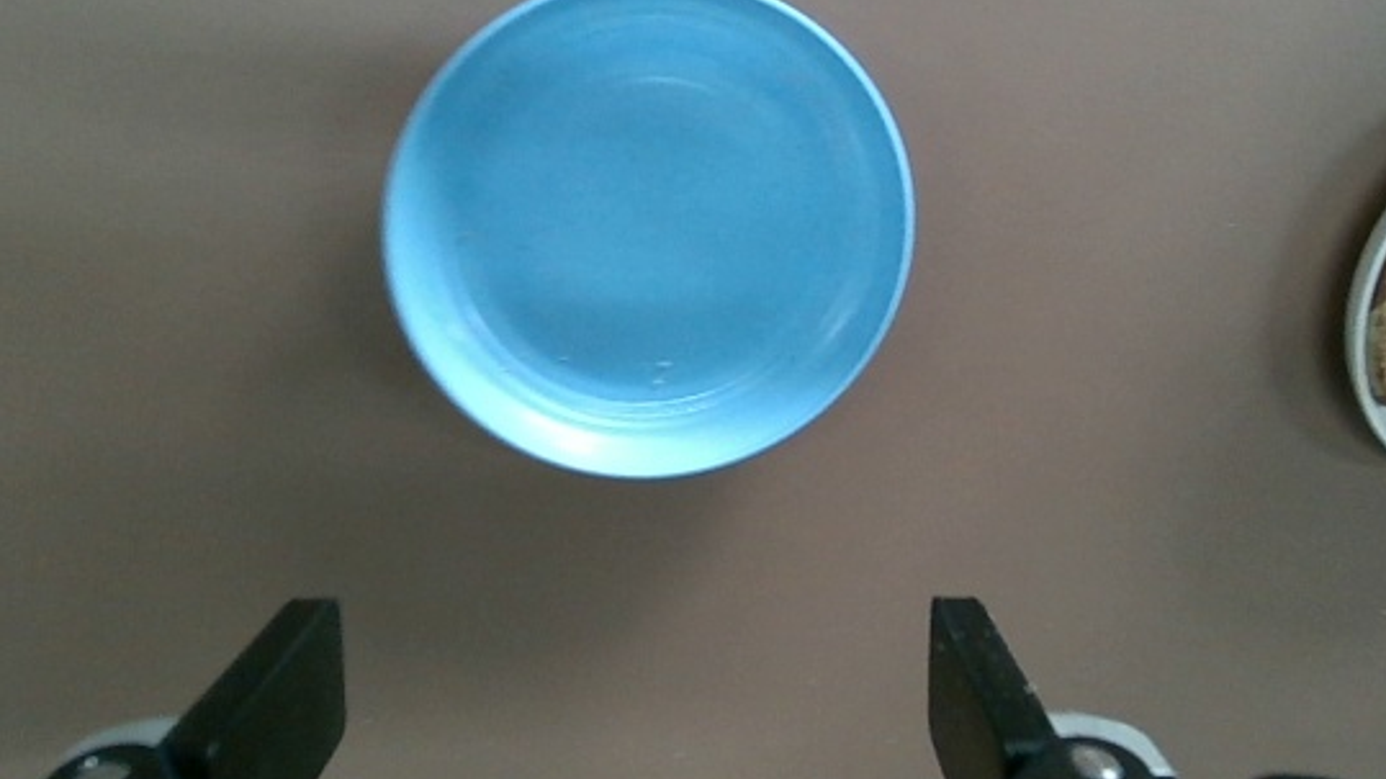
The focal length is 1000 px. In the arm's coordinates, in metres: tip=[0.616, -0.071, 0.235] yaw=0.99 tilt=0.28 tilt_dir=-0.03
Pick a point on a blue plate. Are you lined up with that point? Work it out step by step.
Blue plate: pixel (651, 217)
Going straight down, the gripper lands at: (582, 209)
Offset right in the image: about 0.027 m
Offset up in the image: about -0.004 m
Image right, in the arm's axes = (cos(yaw), sin(yaw)) = (cos(0.99), sin(0.99)) = (0.549, 0.836)
Image up, in the arm's axes = (-sin(yaw), cos(yaw)) = (-0.836, 0.549)
Move = offset right * image right + offset up * image up = 0.027 * (0.549, 0.836) + (-0.004) * (-0.836, 0.549) = (0.018, 0.020) m
Goal = tip + move = (0.616, -0.071) + (0.018, 0.020) = (0.634, -0.051) m
Length of the move = sqrt(0.018^2 + 0.020^2) = 0.027 m
Lined up (within 0.02 m)? 0.027 >= 0.02, so no
